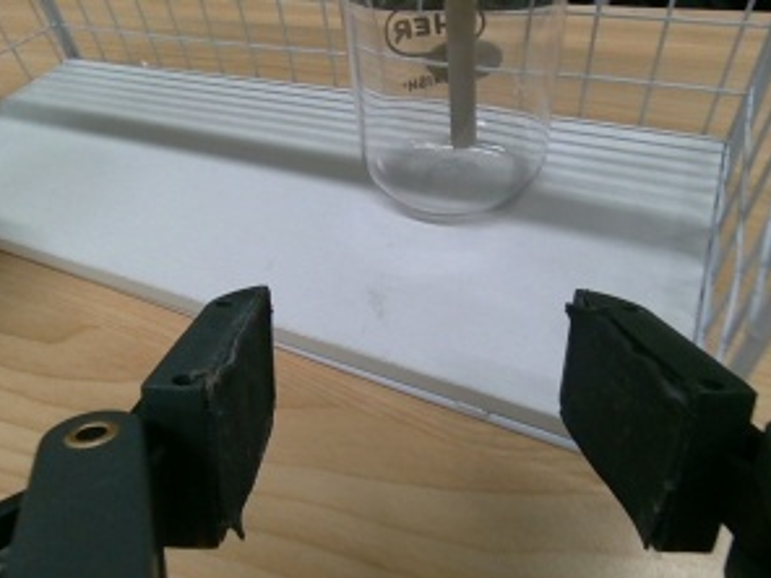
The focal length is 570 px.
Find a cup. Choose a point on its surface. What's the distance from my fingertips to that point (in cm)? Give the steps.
Where the fingertips would meet: pixel (418, 345), depth: about 11.2 cm
Cup: pixel (454, 58), depth: about 17.4 cm
Ahead = object depth - fingertip depth = 17.4 - 11.2 = 6.2 cm
Right of the fingertips: about 1.6 cm
Down from the fingertips: about -8.5 cm
Total distance = sqrt(ahead^2 + right^2 + down^2) = sqrt(6.2^2 + 1.6^2 + (-8.5)^2) = 10.6 cm
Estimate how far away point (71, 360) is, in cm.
21.6
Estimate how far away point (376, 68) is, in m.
0.186
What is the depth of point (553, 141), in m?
0.244
